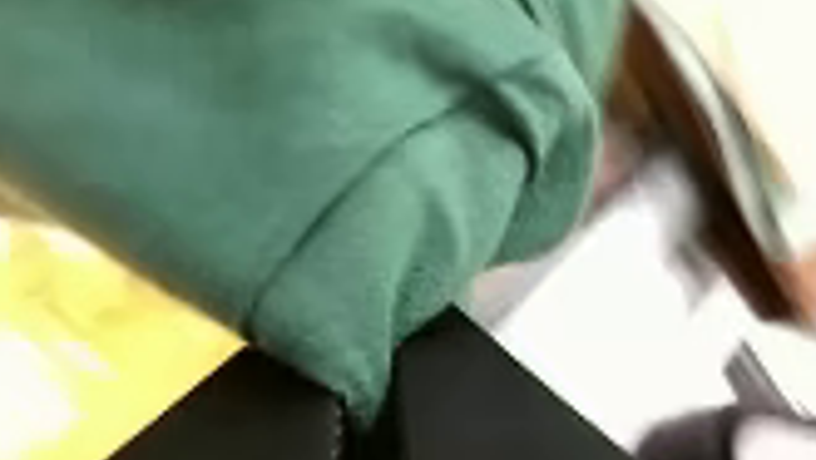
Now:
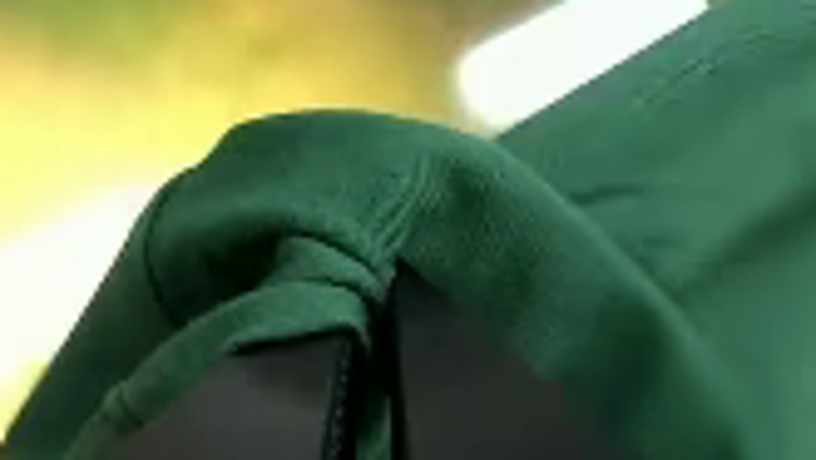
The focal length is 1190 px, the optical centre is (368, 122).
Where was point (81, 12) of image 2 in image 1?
out of view
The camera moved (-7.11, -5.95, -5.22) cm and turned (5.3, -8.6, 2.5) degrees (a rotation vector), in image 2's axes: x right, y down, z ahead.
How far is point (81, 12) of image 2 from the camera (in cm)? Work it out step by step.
Match in image 1: out of view, so can't triangulate
Estimated depth ~ 69.1 cm
